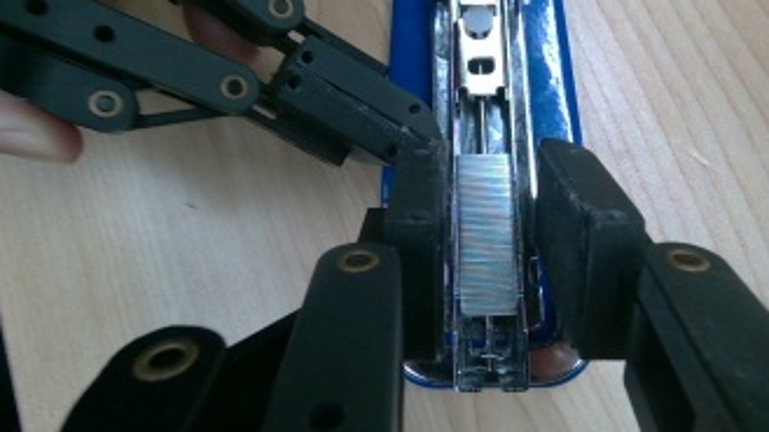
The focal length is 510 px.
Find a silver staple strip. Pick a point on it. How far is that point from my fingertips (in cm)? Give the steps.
Where the fingertips would meet: at (492, 185), depth ≈ 11.2 cm
Silver staple strip: at (485, 227), depth ≈ 9.6 cm
Ahead = object depth - fingertip depth = 9.6 - 11.2 = -1.6 cm
Right of the fingertips ≈ -0.3 cm
Down from the fingertips ≈ 0.7 cm
Total distance = sqrt(ahead^2 + right^2 + down^2) = sqrt((-1.6)^2 + (-0.3)^2 + 0.7^2) = 1.8 cm
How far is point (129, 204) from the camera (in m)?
0.154
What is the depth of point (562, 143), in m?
0.093
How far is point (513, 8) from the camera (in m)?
0.128
